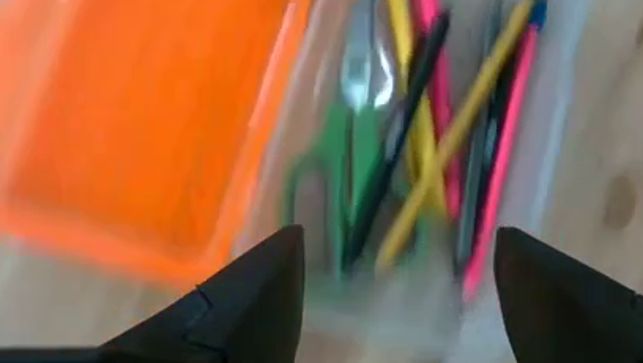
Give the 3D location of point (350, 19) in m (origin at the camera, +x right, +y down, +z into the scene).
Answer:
(0.016, -0.087, 0.273)

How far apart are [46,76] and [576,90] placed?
0.285 m

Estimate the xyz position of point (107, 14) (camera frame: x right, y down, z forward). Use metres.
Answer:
(-0.110, -0.086, 0.269)

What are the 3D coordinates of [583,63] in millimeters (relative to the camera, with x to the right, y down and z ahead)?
(153, -68, 284)

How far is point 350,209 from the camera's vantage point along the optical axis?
0.845 feet

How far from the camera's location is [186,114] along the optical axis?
0.880ft

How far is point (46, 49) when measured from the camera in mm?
266

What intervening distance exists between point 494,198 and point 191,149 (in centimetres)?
15.9

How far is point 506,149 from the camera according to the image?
0.265 meters

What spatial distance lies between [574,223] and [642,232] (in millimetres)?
41

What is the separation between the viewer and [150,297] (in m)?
0.264

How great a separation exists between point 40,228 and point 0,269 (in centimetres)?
2.8

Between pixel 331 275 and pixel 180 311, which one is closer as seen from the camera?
pixel 180 311

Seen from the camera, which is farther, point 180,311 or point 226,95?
point 226,95

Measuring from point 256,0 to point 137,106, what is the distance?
3.28 inches

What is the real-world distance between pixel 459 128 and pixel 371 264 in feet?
0.273

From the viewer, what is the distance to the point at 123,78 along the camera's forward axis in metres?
0.268

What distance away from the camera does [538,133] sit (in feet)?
0.907

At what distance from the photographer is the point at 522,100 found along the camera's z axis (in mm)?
272

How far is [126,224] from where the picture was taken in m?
0.261

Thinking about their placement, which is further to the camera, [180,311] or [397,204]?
[397,204]
